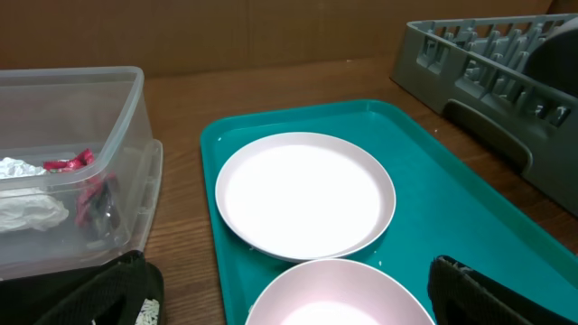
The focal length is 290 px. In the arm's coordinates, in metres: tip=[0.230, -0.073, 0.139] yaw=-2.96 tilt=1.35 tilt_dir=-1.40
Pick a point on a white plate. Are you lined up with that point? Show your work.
White plate: pixel (305, 193)
Spot straight below the gripper: below the picture
Error right in the picture ≈ 0.025 m
Error up in the picture ≈ 0.177 m
Picture right, in the arm's axes = (cos(yaw), sin(yaw)) = (cos(-2.96), sin(-2.96)) = (-0.984, -0.181)
Picture up, in the arm's axes = (-sin(yaw), cos(yaw)) = (0.181, -0.984)
Move = error right × picture right + error up × picture up = 0.025 × (-0.984, -0.181) + 0.177 × (0.181, -0.984) = (0.007, -0.179) m
New position = tip + move = (0.230, -0.073) + (0.007, -0.179) = (0.237, -0.252) m
Length of the move = √(0.007² + (-0.179)²) = 0.179 m
Lined up (within 0.02 m)? 0.179 ≥ 0.02, so no
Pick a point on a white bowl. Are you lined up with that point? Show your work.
White bowl: pixel (331, 292)
Spot straight below the gripper: below the picture
Error right in the picture ≈ 0.038 m
Error up in the picture ≈ 0.055 m
Picture right, in the arm's axes = (cos(yaw), sin(yaw)) = (cos(-2.96), sin(-2.96)) = (-0.984, -0.181)
Picture up, in the arm's axes = (-sin(yaw), cos(yaw)) = (0.181, -0.984)
Move = error right × picture right + error up × picture up = 0.038 × (-0.984, -0.181) + 0.055 × (0.181, -0.984) = (-0.027, -0.061) m
New position = tip + move = (0.230, -0.073) + (-0.027, -0.061) = (0.203, -0.134) m
Length of the move = √((-0.027)² + (-0.061)²) = 0.067 m
Lined up (within 0.02 m)? 0.067 ≥ 0.02, so no
